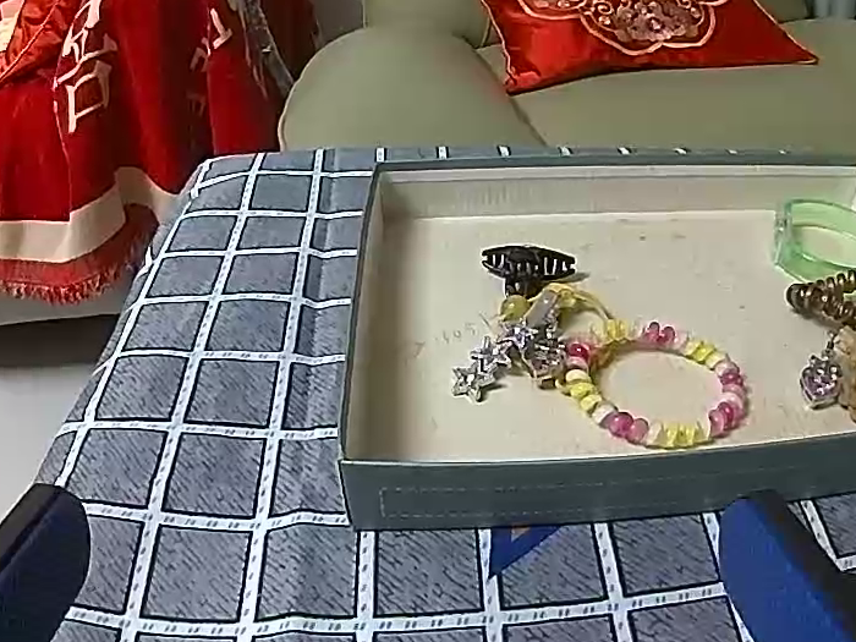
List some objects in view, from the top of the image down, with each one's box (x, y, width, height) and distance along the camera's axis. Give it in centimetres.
black hair clip: [482, 245, 94, 53]; 33.3 cm
pink yellow beaded bracelet: [560, 319, 188, 130]; 28.7 cm

